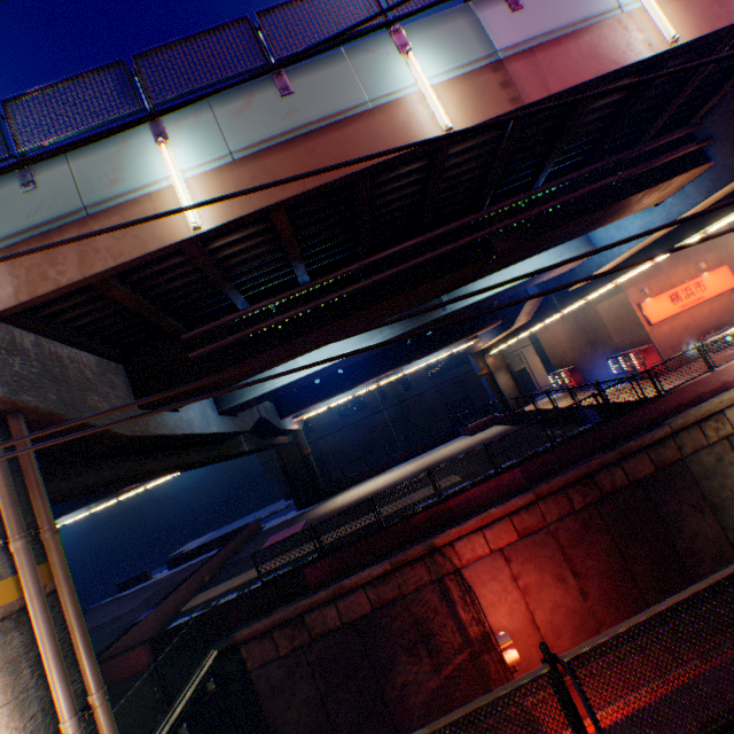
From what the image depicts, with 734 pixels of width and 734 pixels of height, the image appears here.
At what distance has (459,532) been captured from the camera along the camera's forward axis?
13.6 meters

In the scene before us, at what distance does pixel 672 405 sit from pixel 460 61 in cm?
1506

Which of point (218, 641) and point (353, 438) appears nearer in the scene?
point (218, 641)

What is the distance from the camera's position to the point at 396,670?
13.1m

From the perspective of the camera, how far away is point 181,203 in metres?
6.64

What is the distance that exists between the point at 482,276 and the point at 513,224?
2262 mm

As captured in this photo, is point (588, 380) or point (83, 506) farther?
point (588, 380)

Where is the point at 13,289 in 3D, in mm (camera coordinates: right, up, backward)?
(-6180, 1352, -6410)

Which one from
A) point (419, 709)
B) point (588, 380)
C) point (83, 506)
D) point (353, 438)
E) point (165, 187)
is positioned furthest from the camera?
point (353, 438)

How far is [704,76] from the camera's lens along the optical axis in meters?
9.56

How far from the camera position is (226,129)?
22.7 feet

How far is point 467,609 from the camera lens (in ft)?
44.0

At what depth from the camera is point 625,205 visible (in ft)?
37.4

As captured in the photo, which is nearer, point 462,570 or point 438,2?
point 438,2

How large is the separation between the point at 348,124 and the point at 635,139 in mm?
9177

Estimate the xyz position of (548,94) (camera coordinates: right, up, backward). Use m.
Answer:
(3.56, 5.33, -7.19)

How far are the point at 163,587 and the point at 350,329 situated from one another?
90.5 feet

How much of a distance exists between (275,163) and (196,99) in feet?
11.2

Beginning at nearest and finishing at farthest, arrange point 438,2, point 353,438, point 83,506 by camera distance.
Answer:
point 438,2, point 83,506, point 353,438

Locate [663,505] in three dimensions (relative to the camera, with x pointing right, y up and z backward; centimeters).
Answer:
(1138, -530, -1409)

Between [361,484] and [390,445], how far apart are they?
13.4 m

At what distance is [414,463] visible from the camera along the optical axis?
1250 inches

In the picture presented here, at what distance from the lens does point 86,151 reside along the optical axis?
6809 mm
